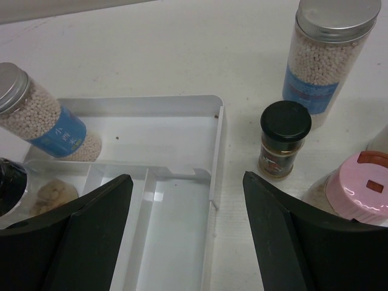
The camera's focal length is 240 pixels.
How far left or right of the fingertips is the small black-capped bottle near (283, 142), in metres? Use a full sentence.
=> The left/right gap between the gripper fingers and the small black-capped bottle near (283, 142) measures 0.078 m to the right.
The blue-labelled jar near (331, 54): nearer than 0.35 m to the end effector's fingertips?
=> Yes.
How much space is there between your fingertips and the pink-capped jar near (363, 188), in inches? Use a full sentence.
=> The gap from the gripper tips to the pink-capped jar near (363, 188) is around 4.7 in.
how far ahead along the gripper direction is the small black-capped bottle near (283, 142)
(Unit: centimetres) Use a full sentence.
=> Along the tool axis, the small black-capped bottle near (283, 142) sits beyond the tool tip by 4.7 cm.
